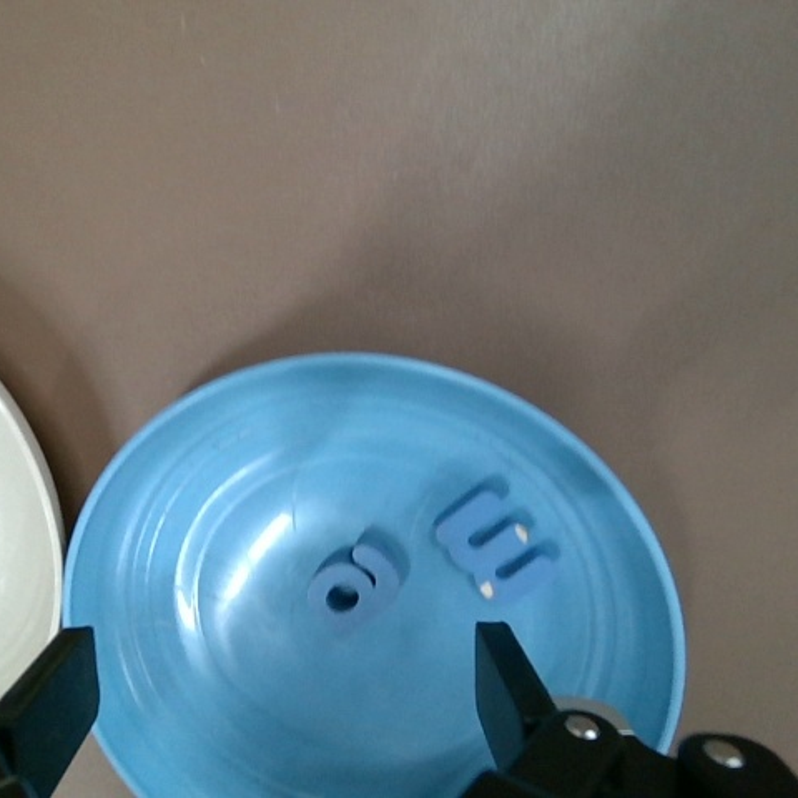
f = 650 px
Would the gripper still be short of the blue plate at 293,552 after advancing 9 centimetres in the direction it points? No
